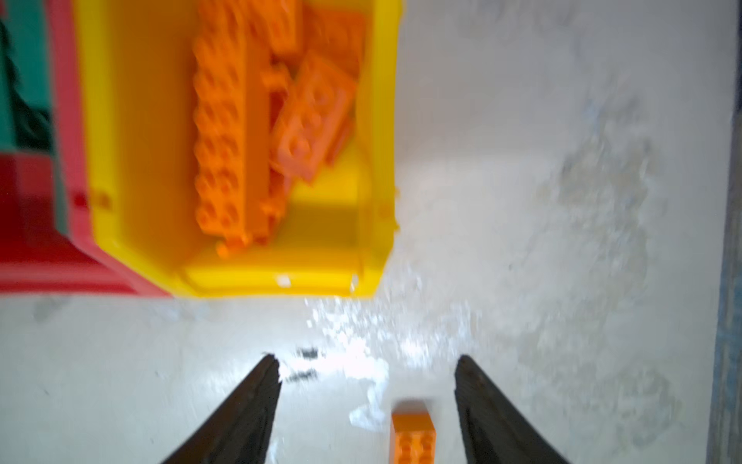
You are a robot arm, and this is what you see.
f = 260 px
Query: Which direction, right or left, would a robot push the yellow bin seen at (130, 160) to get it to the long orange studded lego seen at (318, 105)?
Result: right
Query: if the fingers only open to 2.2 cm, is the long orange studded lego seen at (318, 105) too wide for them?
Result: yes
